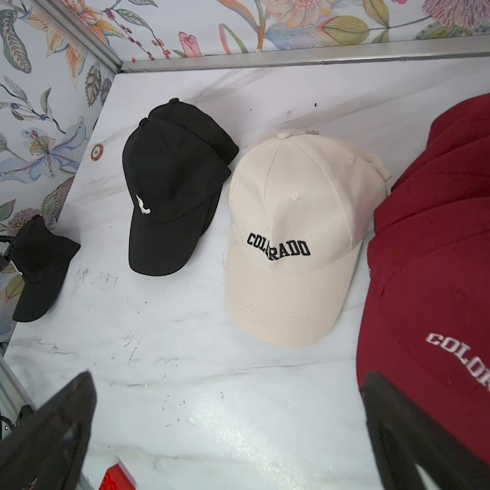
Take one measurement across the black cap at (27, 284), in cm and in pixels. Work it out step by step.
Physical size: about 20.3 cm
Opposite edges: (12, 318), (51, 233)
Apparent size = sqrt((51 - 12)^2 + (318 - 233)^2) = 94 px
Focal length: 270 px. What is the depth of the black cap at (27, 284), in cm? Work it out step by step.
Depth = focal length * physical size / apparent size = 270 * 20.3 / 94 = 58.3 cm
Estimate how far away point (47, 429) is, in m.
0.072
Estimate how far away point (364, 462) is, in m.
0.281
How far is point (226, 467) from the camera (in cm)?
34.6
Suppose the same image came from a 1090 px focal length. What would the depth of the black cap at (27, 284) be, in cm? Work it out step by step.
Depth = focal length * physical size / apparent size = 1090 * 20.3 / 94 = 235.4 cm
